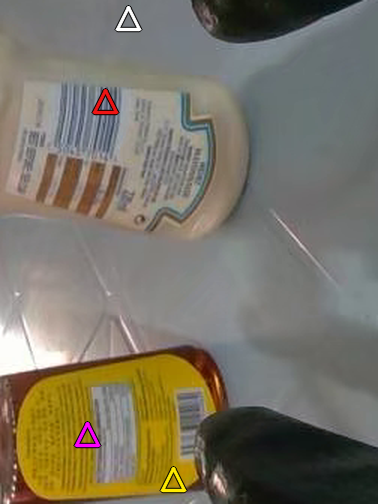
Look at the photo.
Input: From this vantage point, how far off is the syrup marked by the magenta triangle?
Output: 8.0 inches.
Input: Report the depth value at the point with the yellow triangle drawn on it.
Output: 8.6 inches.
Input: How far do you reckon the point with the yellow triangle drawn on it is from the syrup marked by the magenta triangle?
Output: 1.5 inches.
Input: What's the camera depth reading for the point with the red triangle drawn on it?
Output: 7.6 inches.
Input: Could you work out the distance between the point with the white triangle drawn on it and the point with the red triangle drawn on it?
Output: 6.4 inches.
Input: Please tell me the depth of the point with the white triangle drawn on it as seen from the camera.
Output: 13.2 inches.
